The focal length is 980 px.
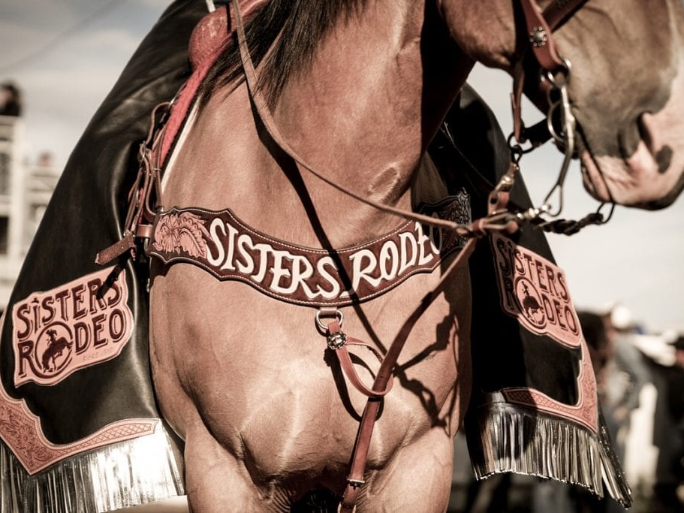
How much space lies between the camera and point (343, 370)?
2506 mm

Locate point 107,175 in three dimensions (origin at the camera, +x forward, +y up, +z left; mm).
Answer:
(3217, 267, 770)

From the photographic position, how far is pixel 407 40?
8.00ft

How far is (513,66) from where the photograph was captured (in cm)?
217

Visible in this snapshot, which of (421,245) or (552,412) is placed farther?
(552,412)

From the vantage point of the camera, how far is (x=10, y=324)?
3.28m

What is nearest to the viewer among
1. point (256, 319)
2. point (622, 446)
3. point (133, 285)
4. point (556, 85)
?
point (556, 85)

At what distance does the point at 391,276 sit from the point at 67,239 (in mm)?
1256

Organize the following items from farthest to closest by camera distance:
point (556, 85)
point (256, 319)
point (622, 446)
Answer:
point (622, 446), point (256, 319), point (556, 85)

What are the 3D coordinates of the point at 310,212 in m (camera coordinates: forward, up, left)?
(2.59, 0.12, 0.08)

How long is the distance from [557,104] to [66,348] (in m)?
1.78

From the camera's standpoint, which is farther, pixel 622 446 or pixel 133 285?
pixel 622 446

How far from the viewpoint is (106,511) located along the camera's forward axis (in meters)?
2.94

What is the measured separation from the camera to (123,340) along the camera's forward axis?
2.95 meters

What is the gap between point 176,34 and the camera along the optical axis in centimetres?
396

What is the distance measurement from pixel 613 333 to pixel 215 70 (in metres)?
6.53

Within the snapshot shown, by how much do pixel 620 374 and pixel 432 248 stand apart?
20.3ft

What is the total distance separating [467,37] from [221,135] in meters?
0.86

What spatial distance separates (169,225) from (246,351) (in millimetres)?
490

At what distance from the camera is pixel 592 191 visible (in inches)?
81.5

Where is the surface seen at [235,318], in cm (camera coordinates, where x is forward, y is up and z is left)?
(256, -16, 28)

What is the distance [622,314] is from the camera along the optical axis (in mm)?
9158

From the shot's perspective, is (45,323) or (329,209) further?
(45,323)
